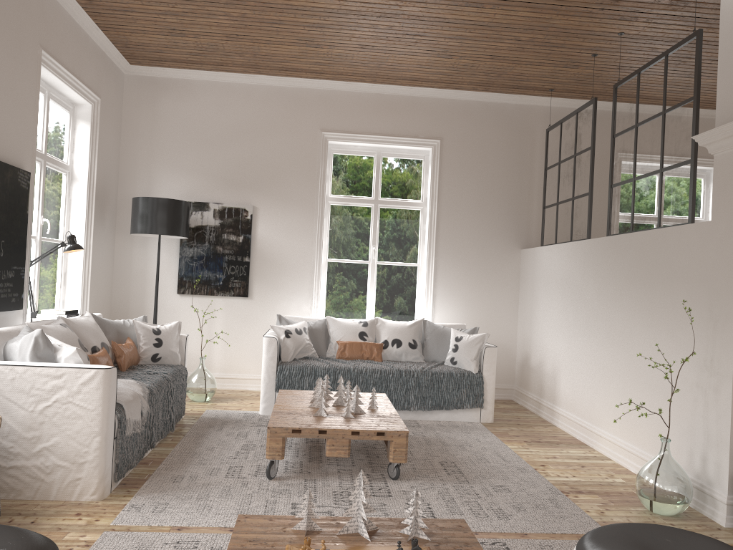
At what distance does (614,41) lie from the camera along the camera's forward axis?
4956 millimetres

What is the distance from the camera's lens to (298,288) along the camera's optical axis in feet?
20.7

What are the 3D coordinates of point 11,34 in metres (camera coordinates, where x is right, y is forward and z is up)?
(-2.20, 3.93, 1.49)

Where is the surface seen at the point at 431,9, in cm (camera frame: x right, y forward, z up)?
(47, 456, 190)

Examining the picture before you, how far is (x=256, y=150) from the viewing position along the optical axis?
20.6 ft

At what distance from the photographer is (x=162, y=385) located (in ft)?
13.3

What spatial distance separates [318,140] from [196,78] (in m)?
1.33

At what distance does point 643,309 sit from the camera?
4034mm

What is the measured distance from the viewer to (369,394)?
4618 millimetres

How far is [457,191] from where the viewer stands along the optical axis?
644 centimetres

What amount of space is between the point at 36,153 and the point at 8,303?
3.48 ft

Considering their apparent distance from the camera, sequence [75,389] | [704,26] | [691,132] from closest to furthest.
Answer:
[75,389] → [691,132] → [704,26]

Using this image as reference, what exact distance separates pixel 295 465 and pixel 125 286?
3224 mm

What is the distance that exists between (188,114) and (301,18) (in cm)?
191

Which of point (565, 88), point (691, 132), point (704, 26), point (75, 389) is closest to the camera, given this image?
point (75, 389)

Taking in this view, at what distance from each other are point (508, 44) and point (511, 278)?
2.35 meters

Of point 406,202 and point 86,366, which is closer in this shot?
point 86,366

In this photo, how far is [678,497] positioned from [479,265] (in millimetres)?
3527

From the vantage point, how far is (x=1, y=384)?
2996mm

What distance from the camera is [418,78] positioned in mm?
6083

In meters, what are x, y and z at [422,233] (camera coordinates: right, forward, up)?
(0.58, 6.58, 0.43)

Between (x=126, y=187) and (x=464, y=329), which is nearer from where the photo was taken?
(x=464, y=329)

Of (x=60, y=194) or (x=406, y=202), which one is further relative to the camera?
(x=406, y=202)
